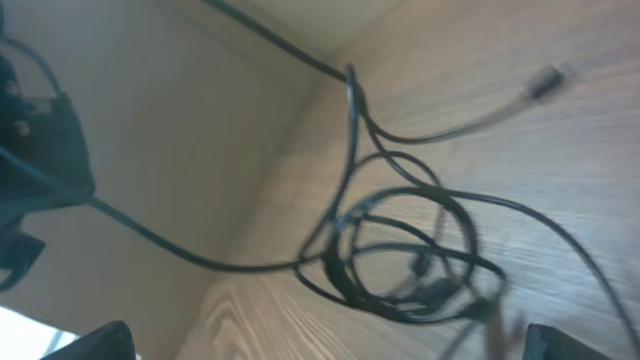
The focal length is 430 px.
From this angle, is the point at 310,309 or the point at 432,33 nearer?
the point at 310,309

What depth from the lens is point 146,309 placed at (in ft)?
2.858

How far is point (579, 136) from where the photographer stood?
27.9 cm

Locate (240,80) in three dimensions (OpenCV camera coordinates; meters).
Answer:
(-0.170, -0.216, 0.931)

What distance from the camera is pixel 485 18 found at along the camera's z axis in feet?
1.497

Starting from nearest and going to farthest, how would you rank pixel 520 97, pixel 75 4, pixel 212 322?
pixel 520 97 < pixel 212 322 < pixel 75 4

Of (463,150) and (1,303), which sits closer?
(463,150)

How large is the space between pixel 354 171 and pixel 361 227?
10.2 centimetres

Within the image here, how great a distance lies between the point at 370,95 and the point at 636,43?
1.283 feet

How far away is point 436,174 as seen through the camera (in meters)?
0.399

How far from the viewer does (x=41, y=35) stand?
81.6cm

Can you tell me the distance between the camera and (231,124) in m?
0.927

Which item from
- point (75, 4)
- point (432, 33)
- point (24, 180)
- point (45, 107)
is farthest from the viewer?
point (75, 4)

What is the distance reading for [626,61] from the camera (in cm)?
27.4

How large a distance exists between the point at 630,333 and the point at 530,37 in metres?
0.271

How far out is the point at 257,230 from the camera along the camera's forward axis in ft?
2.658

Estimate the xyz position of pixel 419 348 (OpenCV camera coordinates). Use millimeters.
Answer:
(75, 127, 312)

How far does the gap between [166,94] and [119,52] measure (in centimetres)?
11.6

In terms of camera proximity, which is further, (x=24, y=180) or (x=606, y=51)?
(x=606, y=51)

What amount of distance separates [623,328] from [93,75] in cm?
91.3

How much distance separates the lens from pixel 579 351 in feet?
0.244

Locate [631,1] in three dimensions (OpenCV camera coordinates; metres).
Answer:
(0.222, -0.127, 0.294)

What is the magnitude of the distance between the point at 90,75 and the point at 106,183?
213mm
